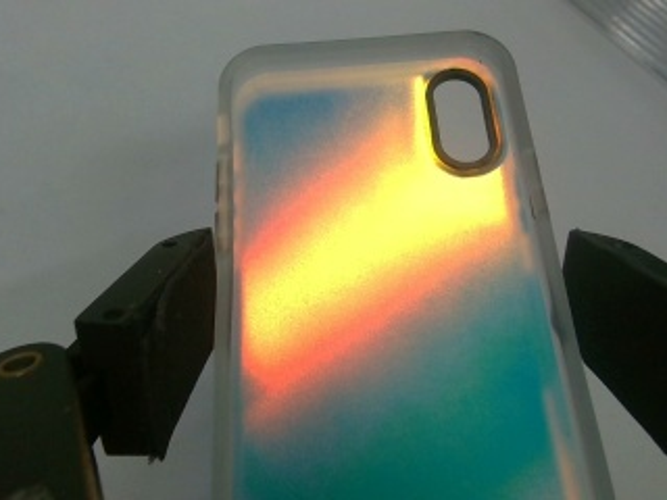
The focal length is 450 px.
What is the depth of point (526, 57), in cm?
25.1
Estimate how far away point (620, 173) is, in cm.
22.2
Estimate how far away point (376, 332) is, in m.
0.08
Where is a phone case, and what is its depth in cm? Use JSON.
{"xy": [367, 344], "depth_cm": 8.3}
